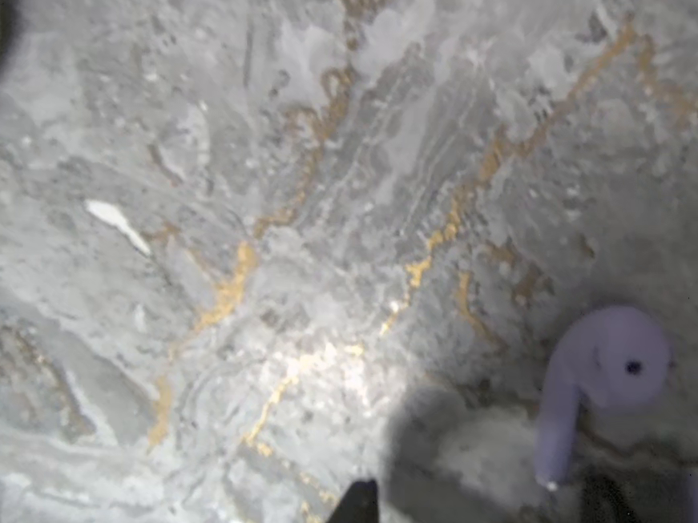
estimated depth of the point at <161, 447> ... 12.4cm
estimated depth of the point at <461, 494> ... 10.3cm
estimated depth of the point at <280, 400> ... 11.2cm
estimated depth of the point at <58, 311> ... 12.6cm
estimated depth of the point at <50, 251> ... 12.3cm
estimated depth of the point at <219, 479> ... 12.1cm
